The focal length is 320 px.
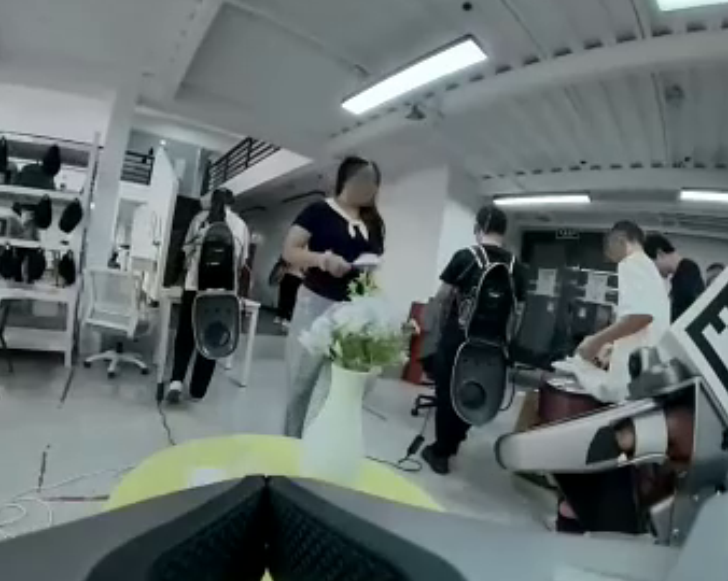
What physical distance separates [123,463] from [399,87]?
9.298 feet

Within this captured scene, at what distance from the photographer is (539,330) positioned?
552.3 cm

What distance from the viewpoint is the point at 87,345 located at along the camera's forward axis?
7.318 feet

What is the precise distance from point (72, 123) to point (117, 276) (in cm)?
522.5

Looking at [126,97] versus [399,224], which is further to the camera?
[399,224]

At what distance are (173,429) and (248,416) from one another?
22.61 inches

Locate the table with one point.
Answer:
(194,465)

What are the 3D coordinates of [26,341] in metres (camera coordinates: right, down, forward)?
(-2.678, 0.359, 1.692)

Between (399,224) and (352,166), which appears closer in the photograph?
(352,166)

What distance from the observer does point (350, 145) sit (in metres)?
3.708

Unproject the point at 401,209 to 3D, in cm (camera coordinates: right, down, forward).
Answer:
(53.8, -111.3, 463.7)

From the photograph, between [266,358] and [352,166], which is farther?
[266,358]

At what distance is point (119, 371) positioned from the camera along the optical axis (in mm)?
2097

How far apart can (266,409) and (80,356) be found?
179.0 centimetres

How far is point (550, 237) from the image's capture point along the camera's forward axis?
18.256ft

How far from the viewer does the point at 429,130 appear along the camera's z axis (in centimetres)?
356.3

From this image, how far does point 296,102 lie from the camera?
3.165 metres

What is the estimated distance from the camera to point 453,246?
4.416 metres
